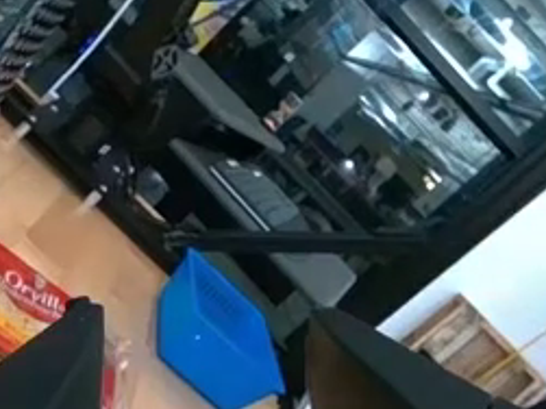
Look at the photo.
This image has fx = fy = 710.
distance from camera to the spot at (205,294)	748 mm
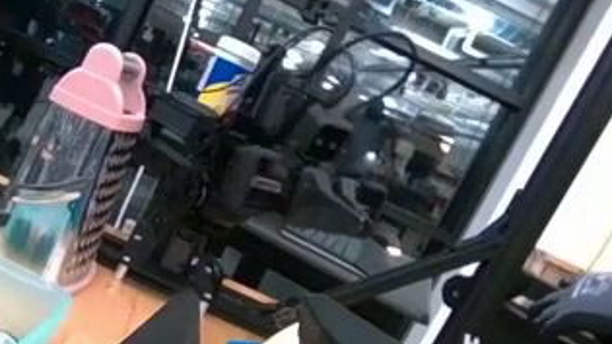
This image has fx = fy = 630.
distance from camera to the spot at (331,292)	805 mm
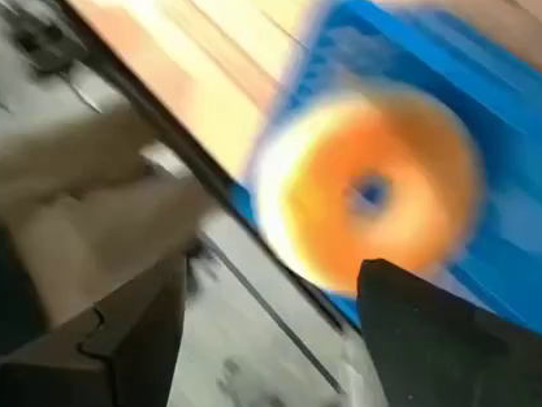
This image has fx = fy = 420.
distance from camera to the spot at (481,316)	74 mm
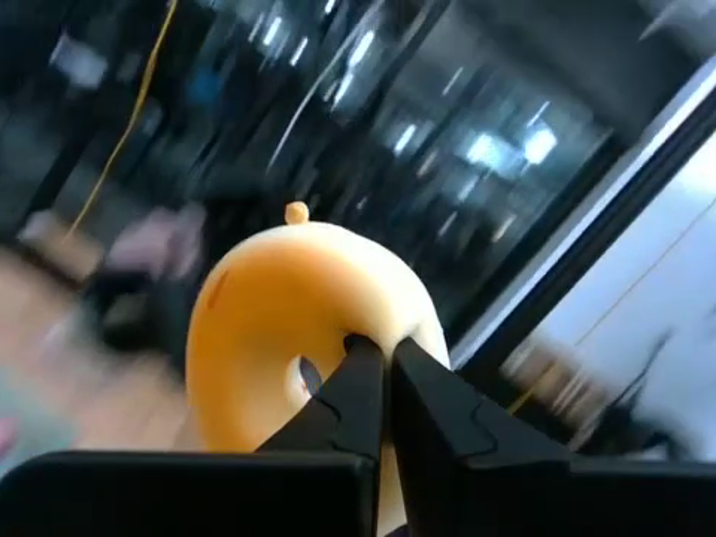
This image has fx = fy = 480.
distance from camera to the spot at (120,504)	35 mm
